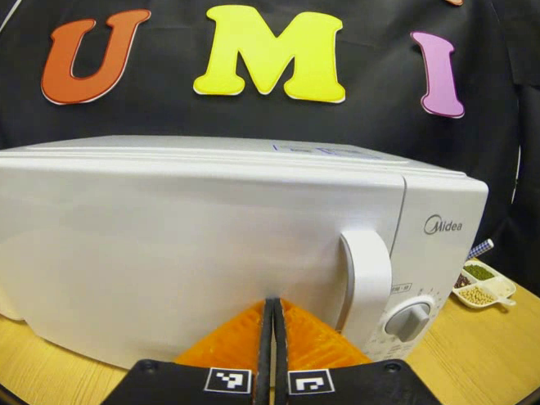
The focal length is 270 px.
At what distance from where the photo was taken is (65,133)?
0.49 meters

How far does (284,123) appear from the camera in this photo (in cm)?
54.8

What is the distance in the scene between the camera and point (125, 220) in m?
0.12

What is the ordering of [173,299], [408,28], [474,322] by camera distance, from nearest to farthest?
[173,299], [474,322], [408,28]

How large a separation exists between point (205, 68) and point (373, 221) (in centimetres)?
55.9

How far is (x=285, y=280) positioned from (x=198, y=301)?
0.170ft

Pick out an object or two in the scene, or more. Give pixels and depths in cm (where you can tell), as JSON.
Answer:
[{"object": "wooden table", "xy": [519, 353]}, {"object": "curved door handle", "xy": [368, 288], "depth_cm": 11.0}, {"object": "divided dish", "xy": [483, 285], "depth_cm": 33.4}, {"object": "white microwave", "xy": [218, 233], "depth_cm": 12.2}]

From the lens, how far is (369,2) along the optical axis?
48.6 cm

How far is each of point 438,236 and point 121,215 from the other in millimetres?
175

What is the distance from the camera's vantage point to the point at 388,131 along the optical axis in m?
0.56

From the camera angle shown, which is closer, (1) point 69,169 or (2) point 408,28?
(1) point 69,169

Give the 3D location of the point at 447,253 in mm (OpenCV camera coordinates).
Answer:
(112, 39, 135)

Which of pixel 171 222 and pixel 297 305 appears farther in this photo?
pixel 297 305

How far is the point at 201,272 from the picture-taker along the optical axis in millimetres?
128

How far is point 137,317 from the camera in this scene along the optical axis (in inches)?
5.42

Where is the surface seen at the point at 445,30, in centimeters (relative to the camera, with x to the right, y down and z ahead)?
(54.9, -60.2, 49.8)

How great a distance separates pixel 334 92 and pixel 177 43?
15.81 inches

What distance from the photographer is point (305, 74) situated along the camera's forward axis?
527mm
